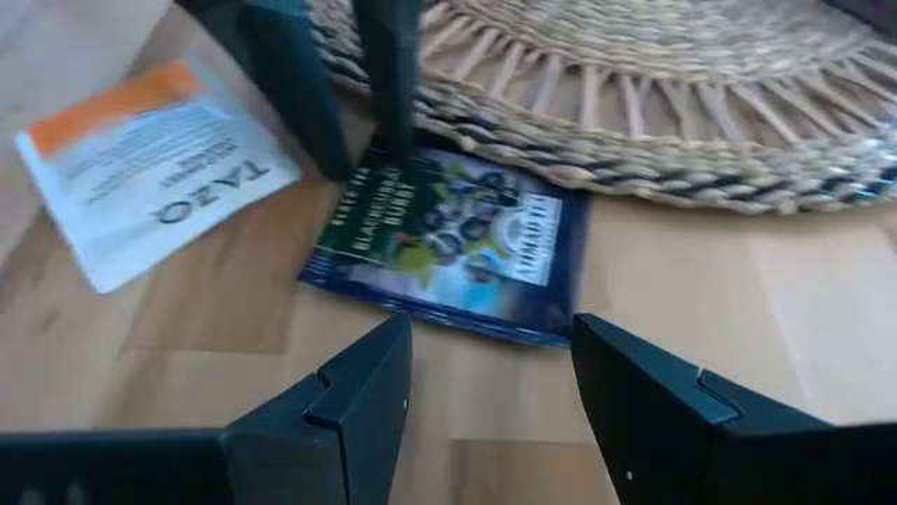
Q: What's the z-distance of the dark sachet near (453,239) from the camera? A rough figure will do.
A: Approx. 13 centimeters.
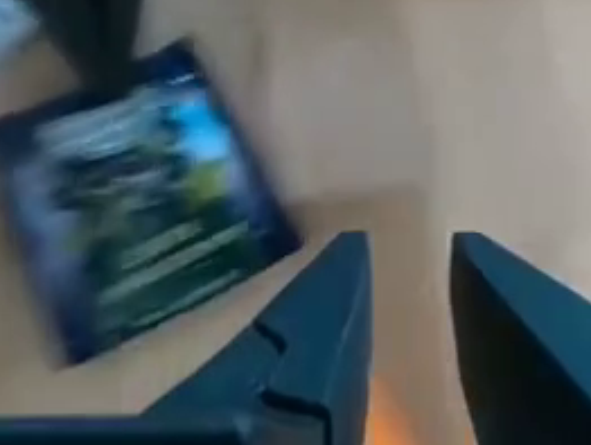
Q: What's the z-distance of the dark sachet near (150,222) from the camera? A rough figure will do.
A: Approx. 19 centimeters.
